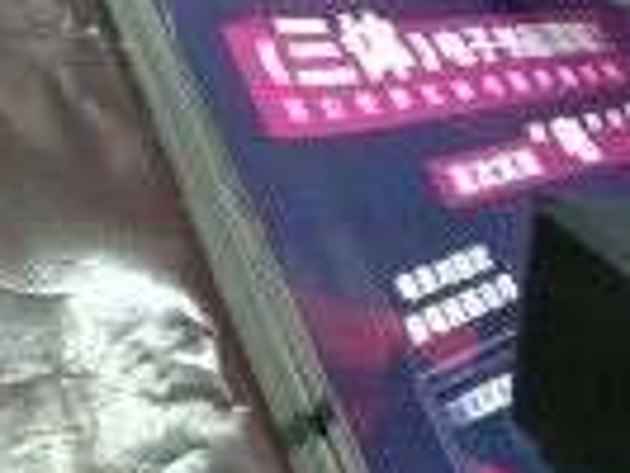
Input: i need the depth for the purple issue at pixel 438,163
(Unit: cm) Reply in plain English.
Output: The purple issue at pixel 438,163 has a depth from the camera of 19.4 centimetres.
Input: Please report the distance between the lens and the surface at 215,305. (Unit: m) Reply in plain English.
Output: The depth of the surface at 215,305 is 0.154 metres.
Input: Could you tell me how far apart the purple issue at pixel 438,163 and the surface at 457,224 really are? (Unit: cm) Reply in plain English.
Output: Measured point to point, the purple issue at pixel 438,163 and the surface at 457,224 are 1.3 centimetres apart.
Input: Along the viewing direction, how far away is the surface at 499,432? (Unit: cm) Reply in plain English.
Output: The surface at 499,432 has a depth from the camera of 16.7 centimetres.
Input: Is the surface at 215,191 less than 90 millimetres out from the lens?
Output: no
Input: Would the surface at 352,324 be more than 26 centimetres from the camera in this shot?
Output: no
